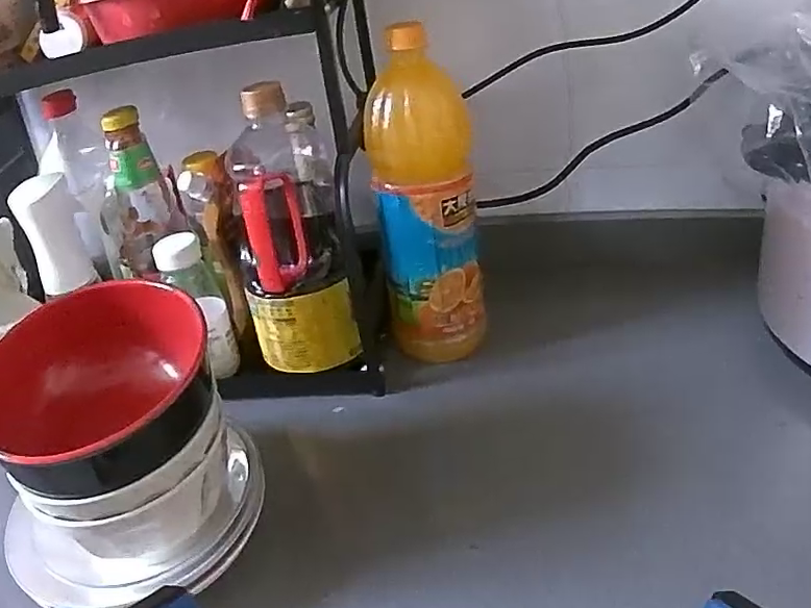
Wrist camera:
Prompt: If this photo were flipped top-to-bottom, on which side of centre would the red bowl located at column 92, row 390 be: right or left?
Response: left

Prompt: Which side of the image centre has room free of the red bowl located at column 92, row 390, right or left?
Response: right

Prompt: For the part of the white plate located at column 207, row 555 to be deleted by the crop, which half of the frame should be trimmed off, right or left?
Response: left

